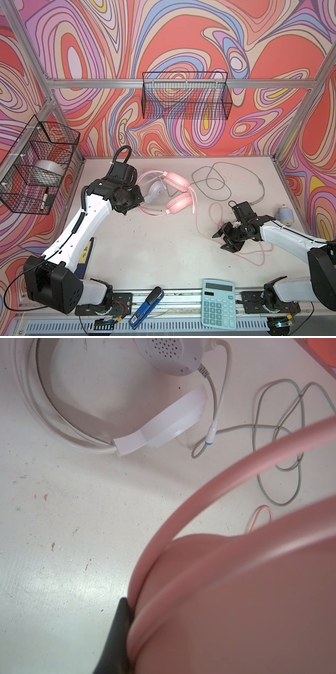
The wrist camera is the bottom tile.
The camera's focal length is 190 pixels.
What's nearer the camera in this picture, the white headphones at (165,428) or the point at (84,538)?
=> white headphones at (165,428)
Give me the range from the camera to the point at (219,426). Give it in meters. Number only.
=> 0.360
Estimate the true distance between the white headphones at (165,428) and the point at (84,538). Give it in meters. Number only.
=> 0.177
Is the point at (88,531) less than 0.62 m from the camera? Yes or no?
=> Yes
